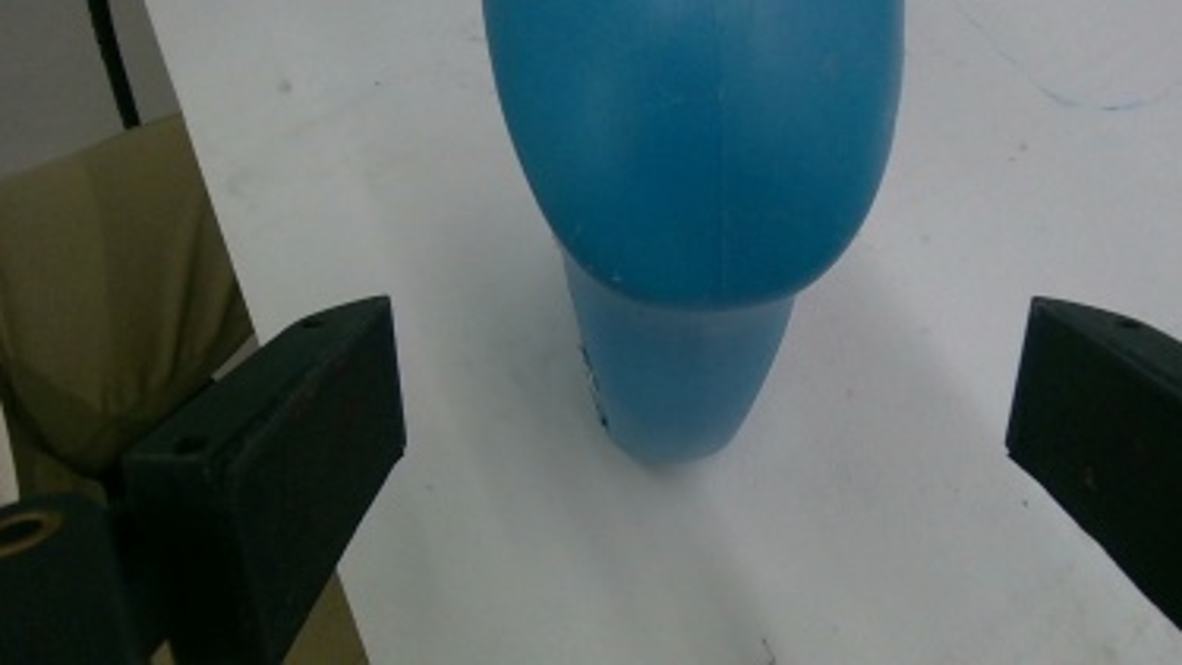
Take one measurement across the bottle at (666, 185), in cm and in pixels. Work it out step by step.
True size: about 4.1 cm
Opposite edges: (531, 185), (877, 185)
Size in pixels = 877 - 531 = 346 px
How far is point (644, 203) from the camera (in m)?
0.076
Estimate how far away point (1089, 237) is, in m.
0.243
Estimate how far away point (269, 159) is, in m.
0.263
